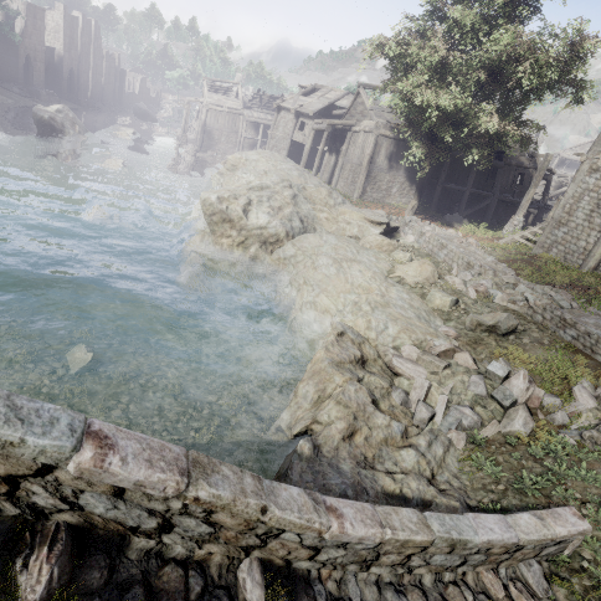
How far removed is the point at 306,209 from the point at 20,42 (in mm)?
50760

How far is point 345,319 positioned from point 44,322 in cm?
756

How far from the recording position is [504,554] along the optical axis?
16.2 ft

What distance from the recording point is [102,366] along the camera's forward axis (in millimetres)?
8994

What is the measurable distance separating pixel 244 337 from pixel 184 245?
17.6 feet

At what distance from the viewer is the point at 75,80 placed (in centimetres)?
6366

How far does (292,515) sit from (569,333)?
10177 millimetres

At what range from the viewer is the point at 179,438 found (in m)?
7.50

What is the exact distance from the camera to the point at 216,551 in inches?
126

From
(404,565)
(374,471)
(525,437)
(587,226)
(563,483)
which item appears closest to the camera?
(404,565)

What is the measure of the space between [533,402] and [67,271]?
14.0 metres

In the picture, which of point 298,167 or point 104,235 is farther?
point 298,167

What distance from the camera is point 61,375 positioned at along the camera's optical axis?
845cm

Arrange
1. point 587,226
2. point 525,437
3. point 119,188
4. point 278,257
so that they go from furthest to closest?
point 119,188, point 587,226, point 278,257, point 525,437

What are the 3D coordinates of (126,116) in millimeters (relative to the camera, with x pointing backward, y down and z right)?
(-75576, -35668, -33579)

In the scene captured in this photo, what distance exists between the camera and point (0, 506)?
2.38 m

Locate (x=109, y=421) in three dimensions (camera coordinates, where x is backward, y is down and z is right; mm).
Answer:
(-7571, 2236, -3552)

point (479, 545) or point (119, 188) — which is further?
point (119, 188)

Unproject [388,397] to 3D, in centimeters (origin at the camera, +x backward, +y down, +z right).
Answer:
(-811, 195, 178)

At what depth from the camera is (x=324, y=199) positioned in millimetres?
19827

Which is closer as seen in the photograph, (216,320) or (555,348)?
(555,348)

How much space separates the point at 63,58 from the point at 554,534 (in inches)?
3031

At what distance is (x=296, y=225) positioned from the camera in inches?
650
